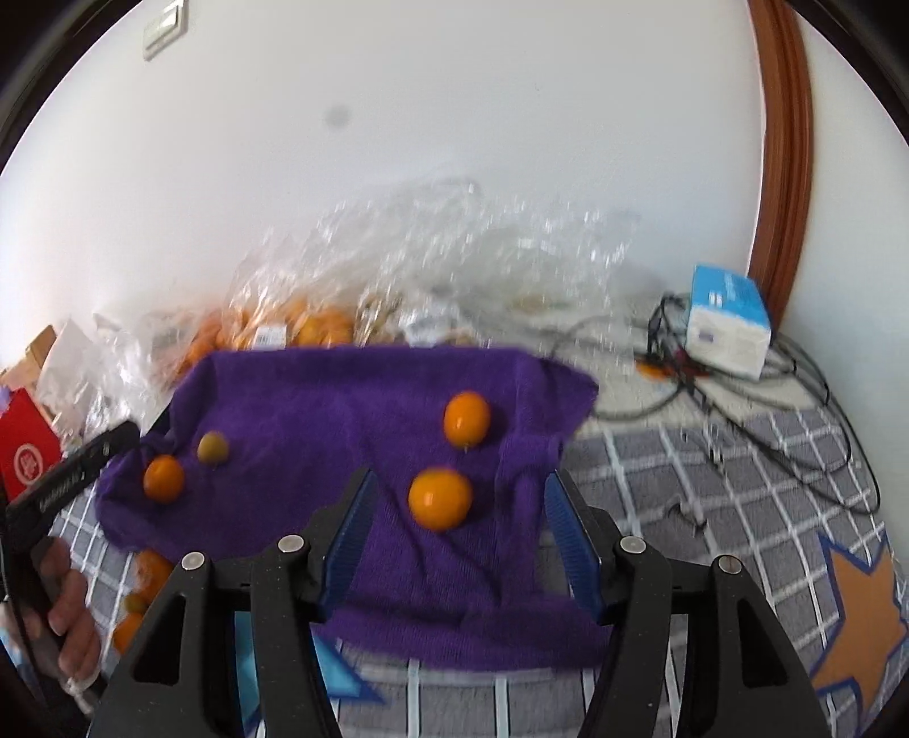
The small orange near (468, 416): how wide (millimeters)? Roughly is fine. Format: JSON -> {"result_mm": 31}
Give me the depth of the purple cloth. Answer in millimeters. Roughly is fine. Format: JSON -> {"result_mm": 156}
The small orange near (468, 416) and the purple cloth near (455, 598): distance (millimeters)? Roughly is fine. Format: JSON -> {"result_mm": 113}
